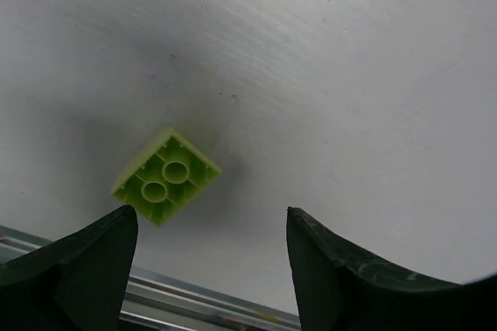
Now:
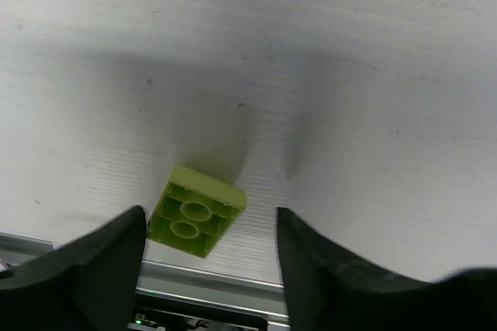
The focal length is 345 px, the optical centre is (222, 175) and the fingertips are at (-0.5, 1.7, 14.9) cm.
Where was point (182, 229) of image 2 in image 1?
[149, 192]
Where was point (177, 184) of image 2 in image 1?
[176, 139]
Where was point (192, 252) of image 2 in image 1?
[151, 219]
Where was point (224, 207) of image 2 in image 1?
[202, 169]
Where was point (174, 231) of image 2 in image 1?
[143, 193]
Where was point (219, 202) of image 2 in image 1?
[202, 164]
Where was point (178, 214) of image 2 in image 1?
[155, 175]
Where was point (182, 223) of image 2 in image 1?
[155, 184]
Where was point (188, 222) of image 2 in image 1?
[162, 184]
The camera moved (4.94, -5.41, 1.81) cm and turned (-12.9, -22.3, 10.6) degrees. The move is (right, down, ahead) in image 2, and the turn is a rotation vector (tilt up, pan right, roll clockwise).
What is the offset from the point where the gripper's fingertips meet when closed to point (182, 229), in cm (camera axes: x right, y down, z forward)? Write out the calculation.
Match in image 1: (149, 192)
Lens distortion: small
With the camera's turn undone = (149, 192) rotated by (12.9, 22.3, -10.6) degrees = (282, 114)
Shift in y = 114 - 229 = -115 px
Pixels from centre = 114 - 175 = -61 px
Depth = (focal length * move down - pixels from centre * move ahead) / shift = (345 * (-5.41) - (-61) * 1.81) / (-115) = (-1866.45 - (-110.41)) / (-115) = -1756.04 / (-115) = 15.3 cm
Right of the camera = (x - centre x) * depth / focal length = (182 - 222) * 15.3 / 345 = -1.8 cm
Down from the camera = (y - centre y) * depth / focal length = (229 - 175) * 15.3 / 345 = 2.4 cm
Offset = (right, down, depth) - fingertips = (-1.8, 2.4, 15.3) - (-0.5, 1.7, 14.9) = (-1.3, 0.7, 0.4) cm
Is that point where the fingertips would close? yes
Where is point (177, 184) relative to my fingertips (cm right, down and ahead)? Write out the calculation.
Match in image 1: (176, 139)
Lens distortion: small
With the camera's turn undone = (176, 139) rotated by (12.9, 22.3, -10.6) degrees = (299, 52)
Shift in y = 52 - 184 = -132 px
Pixels from centre = 52 - 175 = -123 px
Depth = (focal length * move down - pixels from centre * move ahead) / shift = (345 * (-5.41) - (-123) * 1.81) / (-132) = (-1866.45 - (-222.63)) / (-132) = -1643.82 / (-132) = 12.5 cm
Right of the camera = (x - centre x) * depth / focal length = (177 - 222) * 12.5 / 345 = -1.6 cm
Down from the camera = (y - centre y) * depth / focal length = (184 - 175) * 12.5 / 345 = 0.3 cm
Offset = (right, down, depth) - fingertips = (-1.6, 0.3, 12.5) - (-0.5, 1.7, 14.9) = (-1.1, -1.4, -2.4) cm
Is that point where the fingertips would close? no
